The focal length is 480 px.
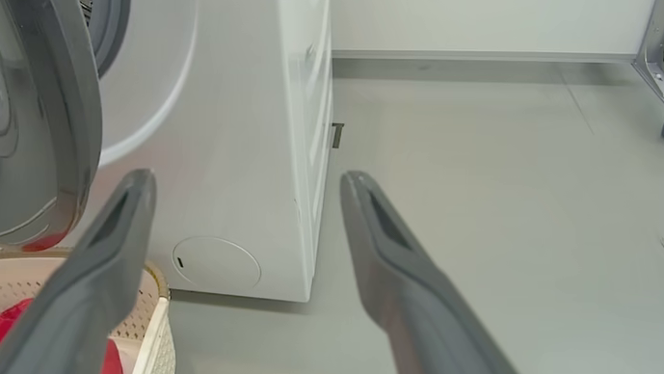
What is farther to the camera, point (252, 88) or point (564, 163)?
point (564, 163)

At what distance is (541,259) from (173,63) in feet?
1.739

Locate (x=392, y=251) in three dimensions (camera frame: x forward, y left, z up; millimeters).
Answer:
(85, -10, -11)

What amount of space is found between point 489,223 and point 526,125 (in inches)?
10.34

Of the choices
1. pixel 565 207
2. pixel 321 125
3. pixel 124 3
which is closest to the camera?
pixel 124 3

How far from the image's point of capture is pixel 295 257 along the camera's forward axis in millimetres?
525

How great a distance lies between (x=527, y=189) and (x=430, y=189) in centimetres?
13.8

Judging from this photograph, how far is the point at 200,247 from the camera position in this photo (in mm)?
520

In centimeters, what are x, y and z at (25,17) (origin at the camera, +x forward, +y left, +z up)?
(18.9, 13.9, 7.7)

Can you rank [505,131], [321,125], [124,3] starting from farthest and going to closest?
1. [505,131]
2. [321,125]
3. [124,3]

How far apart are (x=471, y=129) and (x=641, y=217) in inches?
10.64

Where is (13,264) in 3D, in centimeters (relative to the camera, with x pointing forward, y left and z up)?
(48.5, 35.7, -9.2)

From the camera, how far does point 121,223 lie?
8.3 centimetres

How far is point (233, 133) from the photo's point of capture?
1.352 ft

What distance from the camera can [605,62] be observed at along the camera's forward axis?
0.963m

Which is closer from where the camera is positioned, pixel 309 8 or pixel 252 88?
pixel 252 88

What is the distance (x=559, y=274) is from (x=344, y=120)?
0.426m

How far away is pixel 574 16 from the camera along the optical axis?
2.964 ft

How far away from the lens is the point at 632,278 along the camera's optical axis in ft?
2.175

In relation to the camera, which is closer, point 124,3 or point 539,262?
point 124,3

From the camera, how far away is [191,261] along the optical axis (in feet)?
1.769

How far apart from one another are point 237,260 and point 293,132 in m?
0.189

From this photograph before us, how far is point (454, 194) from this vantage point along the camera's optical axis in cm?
77.0
